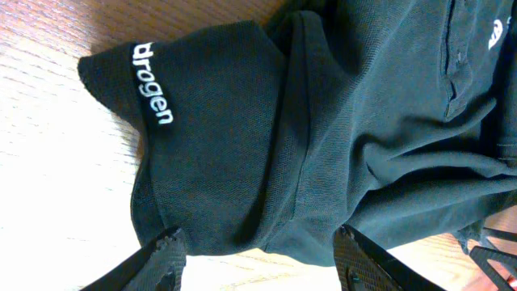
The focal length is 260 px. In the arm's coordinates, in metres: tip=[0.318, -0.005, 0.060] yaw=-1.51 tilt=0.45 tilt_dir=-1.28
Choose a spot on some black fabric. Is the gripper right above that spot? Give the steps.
Black fabric: pixel (343, 111)
Spot straight below the gripper: (221, 184)
Gap right in the image ~ 0.058 m
Gap up in the image ~ 0.036 m
Image right, in the arm's axes = (cos(yaw), sin(yaw)) = (cos(-1.51), sin(-1.51)) = (0.061, -0.998)
Image up, in the arm's axes = (-sin(yaw), cos(yaw)) = (0.998, 0.061)
Move = gap right * image right + gap up * image up = 0.058 * (0.061, -0.998) + 0.036 * (0.998, 0.061) = (0.039, -0.056) m
Target = tip + move = (0.318, -0.005) + (0.039, -0.056) = (0.357, -0.061) m
Length of the move = sqrt(0.039**2 + (-0.056)**2) = 0.068 m
Lined up (within 0.02 m)? 0.068 >= 0.02, so no
